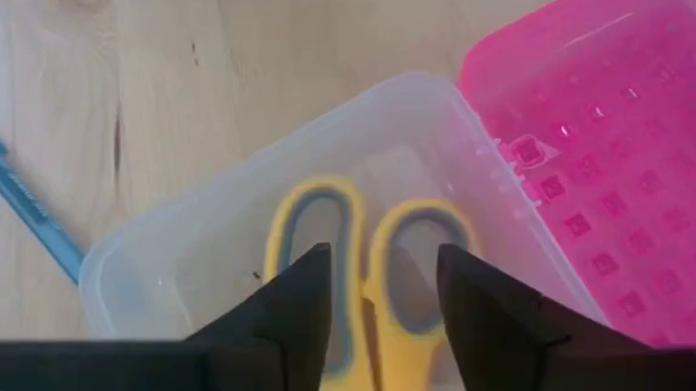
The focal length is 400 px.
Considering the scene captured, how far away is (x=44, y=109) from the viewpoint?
16.5cm

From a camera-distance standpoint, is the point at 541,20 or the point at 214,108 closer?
the point at 541,20

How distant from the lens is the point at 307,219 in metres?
0.145

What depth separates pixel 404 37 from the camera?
17.1 centimetres

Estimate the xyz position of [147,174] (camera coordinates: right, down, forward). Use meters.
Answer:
(-0.080, -0.009, 0.159)

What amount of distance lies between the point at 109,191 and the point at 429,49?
0.471 ft

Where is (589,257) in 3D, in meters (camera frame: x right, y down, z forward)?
(0.090, 0.023, 0.147)

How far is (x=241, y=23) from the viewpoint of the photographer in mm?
173

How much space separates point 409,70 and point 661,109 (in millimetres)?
103

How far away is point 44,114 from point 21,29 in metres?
0.043

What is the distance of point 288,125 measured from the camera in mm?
163

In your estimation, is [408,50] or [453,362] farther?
[408,50]

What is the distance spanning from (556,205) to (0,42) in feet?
0.794

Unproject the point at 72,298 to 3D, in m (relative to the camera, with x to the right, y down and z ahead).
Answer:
(-0.104, 0.039, 0.148)

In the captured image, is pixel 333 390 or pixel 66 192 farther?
pixel 66 192

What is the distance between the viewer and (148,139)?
0.162 metres

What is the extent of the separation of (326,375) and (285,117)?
0.099 meters

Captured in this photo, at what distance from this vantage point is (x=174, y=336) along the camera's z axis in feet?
0.470

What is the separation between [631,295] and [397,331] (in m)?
0.089

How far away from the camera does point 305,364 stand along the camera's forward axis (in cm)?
7.6

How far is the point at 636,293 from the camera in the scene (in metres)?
0.144
